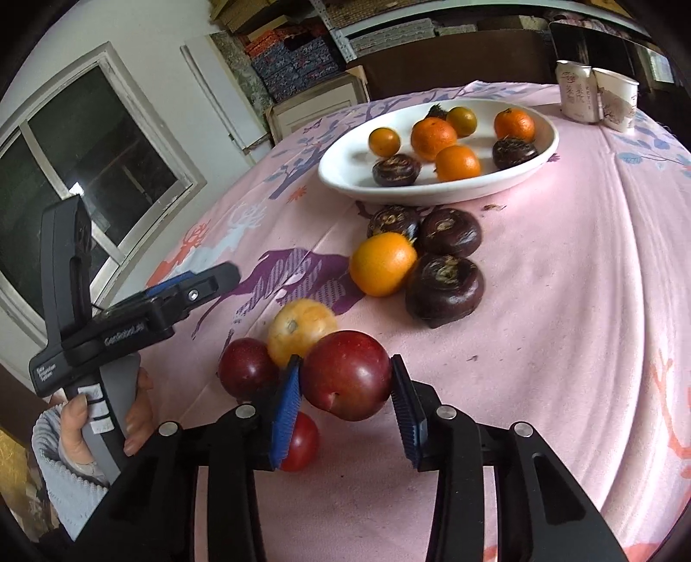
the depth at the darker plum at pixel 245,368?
around 14.2 centimeters
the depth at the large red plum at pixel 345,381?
around 9.7 centimeters
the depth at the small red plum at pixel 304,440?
around 10.6 centimeters
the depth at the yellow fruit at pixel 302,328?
around 14.0 centimeters
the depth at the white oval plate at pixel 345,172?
around 26.8 centimeters
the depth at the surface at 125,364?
around 12.8 centimeters
